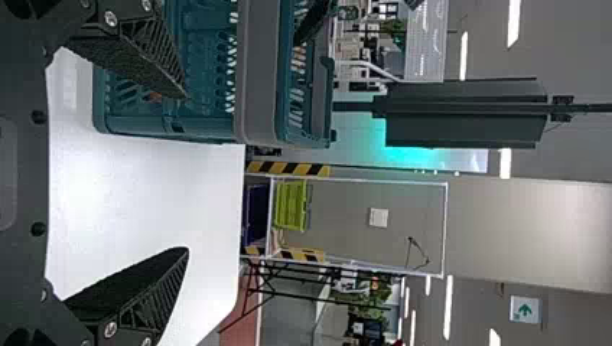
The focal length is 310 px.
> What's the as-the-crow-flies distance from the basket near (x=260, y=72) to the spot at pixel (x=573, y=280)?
~2.49 m
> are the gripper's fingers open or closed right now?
wide open
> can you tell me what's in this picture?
a sideways view from a gripper over a white table with a teal and grey basket on it, in a big indoor space with striped tape and ceiling lights in the background.
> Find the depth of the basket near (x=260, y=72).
~0.33 m
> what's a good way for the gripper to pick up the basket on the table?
grip it firmly by the rim or handle and lift slowly so it stays level.
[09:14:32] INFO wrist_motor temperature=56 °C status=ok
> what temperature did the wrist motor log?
56 °c
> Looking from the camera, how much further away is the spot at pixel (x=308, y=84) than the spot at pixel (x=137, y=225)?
~0.15 m
